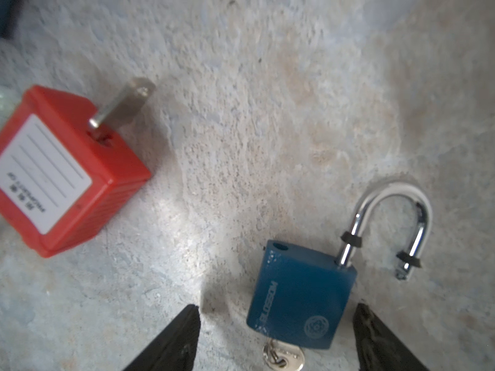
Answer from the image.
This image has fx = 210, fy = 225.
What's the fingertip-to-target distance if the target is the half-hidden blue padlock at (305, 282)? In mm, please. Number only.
27

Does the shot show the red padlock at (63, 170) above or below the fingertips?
above

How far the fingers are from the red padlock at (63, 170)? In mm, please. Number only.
95

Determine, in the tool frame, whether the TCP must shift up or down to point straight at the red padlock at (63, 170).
up

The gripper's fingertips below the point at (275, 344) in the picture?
no

